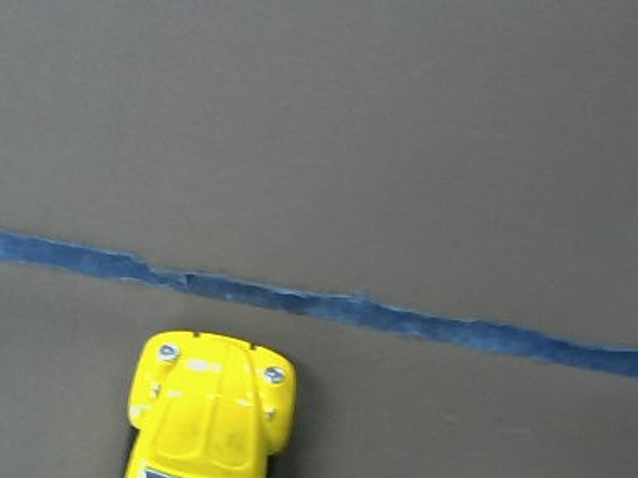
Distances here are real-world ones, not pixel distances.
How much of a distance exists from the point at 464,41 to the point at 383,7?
0.079ft

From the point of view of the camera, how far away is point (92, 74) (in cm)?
20.8

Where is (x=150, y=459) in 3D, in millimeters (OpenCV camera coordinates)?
(-43, 56, 194)

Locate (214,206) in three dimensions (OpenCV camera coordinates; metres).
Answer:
(-0.030, -0.009, 0.216)

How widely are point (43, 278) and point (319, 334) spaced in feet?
0.269

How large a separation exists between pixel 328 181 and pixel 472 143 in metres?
0.042

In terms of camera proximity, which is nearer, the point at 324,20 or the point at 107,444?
the point at 324,20

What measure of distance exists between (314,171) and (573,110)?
0.243 feet

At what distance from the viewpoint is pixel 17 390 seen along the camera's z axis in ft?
0.742

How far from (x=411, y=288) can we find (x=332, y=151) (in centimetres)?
4.6

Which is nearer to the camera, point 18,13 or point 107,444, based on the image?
point 18,13

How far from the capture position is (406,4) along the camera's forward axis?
207 millimetres

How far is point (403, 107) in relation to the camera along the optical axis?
0.213 metres

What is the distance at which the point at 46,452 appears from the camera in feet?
0.757

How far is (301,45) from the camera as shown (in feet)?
0.683

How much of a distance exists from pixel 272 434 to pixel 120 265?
0.064 meters

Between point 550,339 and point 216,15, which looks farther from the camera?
point 550,339

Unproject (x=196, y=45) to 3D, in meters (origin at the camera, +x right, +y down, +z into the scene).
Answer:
(-0.034, -0.053, 0.207)

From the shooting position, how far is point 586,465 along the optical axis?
9.37 inches

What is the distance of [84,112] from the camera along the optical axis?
21.0cm

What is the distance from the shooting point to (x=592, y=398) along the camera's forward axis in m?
0.233
